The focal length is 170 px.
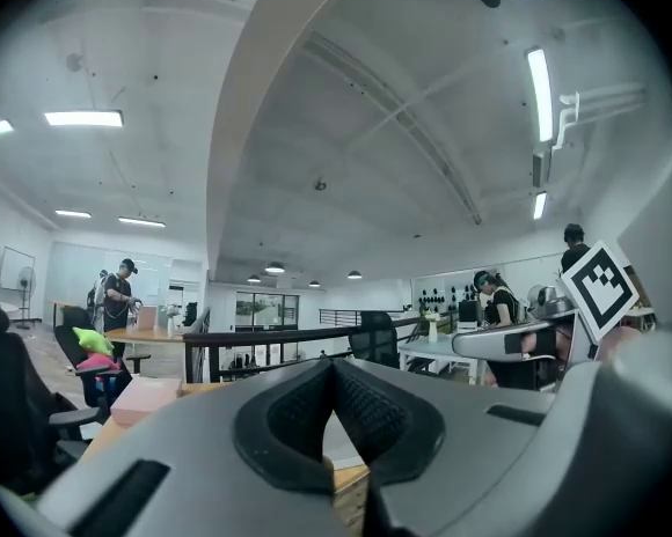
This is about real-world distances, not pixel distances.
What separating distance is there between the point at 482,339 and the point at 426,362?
3074 millimetres

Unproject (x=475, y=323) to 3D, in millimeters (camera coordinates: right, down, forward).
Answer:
(2529, 969, 2621)

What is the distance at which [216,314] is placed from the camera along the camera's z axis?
20.612ft

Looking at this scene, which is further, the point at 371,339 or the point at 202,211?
the point at 202,211

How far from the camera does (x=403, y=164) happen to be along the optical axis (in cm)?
278.6

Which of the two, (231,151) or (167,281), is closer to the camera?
(231,151)

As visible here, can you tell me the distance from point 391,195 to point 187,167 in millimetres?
4300

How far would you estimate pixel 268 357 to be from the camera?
7.825 m

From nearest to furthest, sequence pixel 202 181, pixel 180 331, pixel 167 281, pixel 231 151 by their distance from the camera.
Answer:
pixel 231 151, pixel 180 331, pixel 202 181, pixel 167 281

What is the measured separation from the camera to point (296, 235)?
5.750 meters

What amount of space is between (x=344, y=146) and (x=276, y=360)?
9.401 metres

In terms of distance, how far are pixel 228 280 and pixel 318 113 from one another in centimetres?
711.9

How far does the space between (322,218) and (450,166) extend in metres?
3.274

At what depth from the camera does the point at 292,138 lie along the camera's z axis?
7.441 ft

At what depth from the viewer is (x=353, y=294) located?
7664 millimetres

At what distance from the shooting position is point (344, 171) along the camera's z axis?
3.049 m

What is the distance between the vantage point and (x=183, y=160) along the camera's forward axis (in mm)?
2296

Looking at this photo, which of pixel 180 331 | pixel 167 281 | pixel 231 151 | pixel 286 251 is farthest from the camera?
pixel 286 251

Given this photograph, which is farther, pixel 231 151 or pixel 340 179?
pixel 340 179

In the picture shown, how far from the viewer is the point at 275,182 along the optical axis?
3.249 m

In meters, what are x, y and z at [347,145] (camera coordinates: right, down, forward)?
(0.189, -1.949, 2.448)

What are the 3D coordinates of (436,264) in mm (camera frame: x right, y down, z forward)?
(3374, -152, 5484)

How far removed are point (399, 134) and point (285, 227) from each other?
13.049 ft
